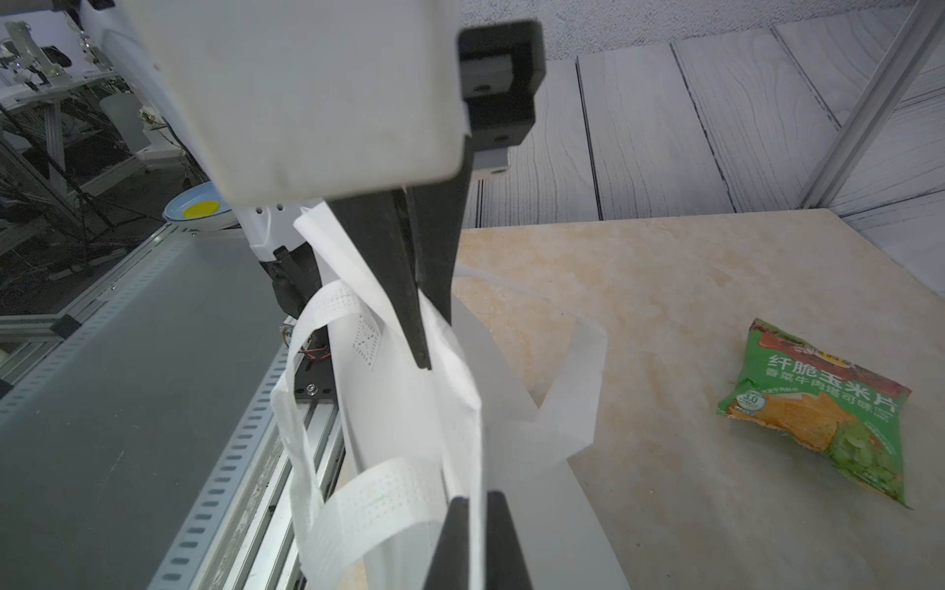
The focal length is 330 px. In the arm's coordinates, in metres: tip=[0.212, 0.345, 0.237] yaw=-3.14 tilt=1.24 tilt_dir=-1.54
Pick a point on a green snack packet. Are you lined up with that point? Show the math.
Green snack packet: pixel (817, 408)
Spot straight below the gripper: (469, 503)
Error right in the picture: about 0.287 m
Error up in the picture: about 0.120 m
Picture right, in the arm's axes = (cos(yaw), sin(yaw)) = (cos(-3.14), sin(-3.14)) = (-1.000, -0.002)
Picture up, in the arm's axes = (-sin(yaw), cos(yaw)) = (0.002, -1.000)
Move = error right * picture right + error up * picture up = 0.287 * (-1.000, -0.002) + 0.120 * (0.002, -1.000) = (-0.287, -0.121) m
Goal = tip + move = (0.212, 0.345) + (-0.287, -0.121) = (-0.075, 0.224) m
Distance to move = sqrt((-0.287)^2 + (-0.121)^2) = 0.311 m
Lined up (within 0.02 m)? 0.311 >= 0.02, so no
